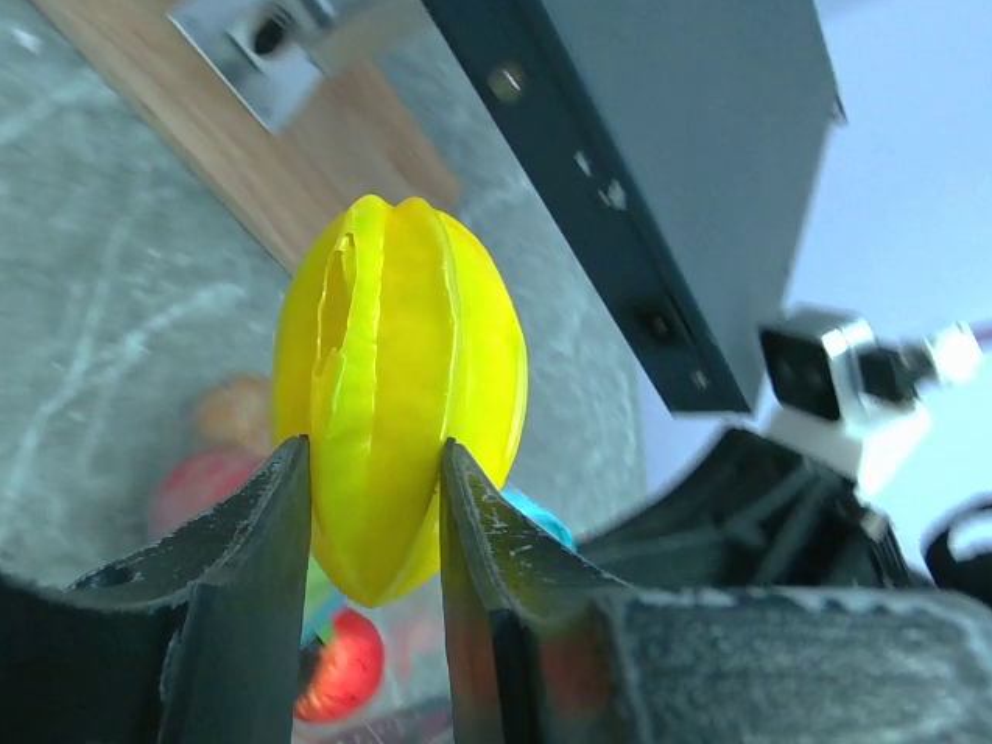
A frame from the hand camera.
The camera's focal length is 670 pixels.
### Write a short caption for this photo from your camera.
A robot gripper holds a bright yellow, ribbed object above a grey marbled surface.

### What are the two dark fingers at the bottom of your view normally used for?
Gripping and holding objects

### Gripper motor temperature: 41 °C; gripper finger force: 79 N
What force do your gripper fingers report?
79 N

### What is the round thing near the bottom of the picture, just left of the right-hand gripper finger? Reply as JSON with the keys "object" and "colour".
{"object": "toy fruit or vegetable", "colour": "red"}

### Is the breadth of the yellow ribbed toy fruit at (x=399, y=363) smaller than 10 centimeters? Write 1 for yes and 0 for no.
1

